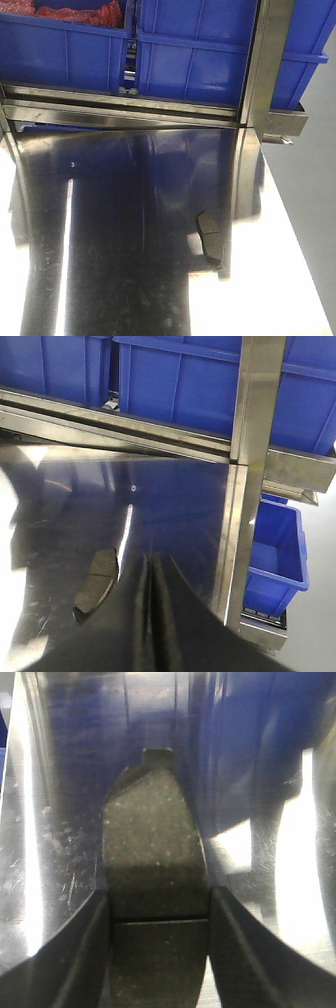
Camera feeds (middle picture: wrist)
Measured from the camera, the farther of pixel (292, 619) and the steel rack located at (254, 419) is pixel (292, 619).
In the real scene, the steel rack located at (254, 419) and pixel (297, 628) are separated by 38.4 inches, point to point.
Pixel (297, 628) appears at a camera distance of 51.2 inches.
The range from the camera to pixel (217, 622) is 3.1 inches.
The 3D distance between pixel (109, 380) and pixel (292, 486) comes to 18.0 inches.
